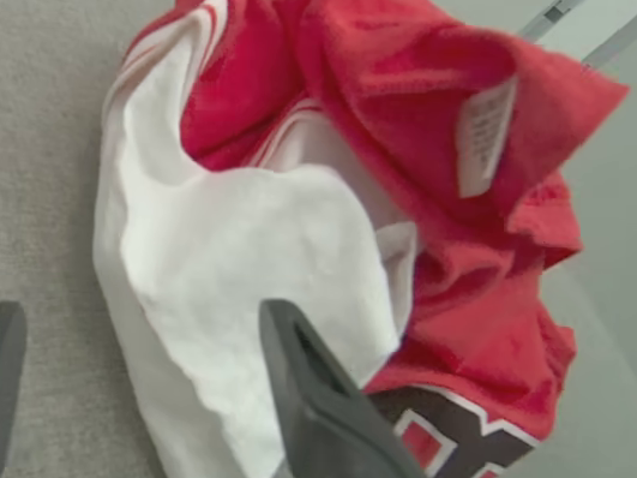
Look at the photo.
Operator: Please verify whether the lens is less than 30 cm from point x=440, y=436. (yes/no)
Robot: Yes.
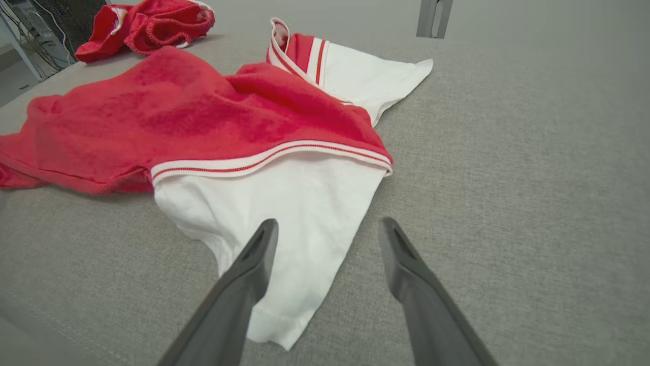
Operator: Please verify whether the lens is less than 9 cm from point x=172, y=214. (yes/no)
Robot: No.
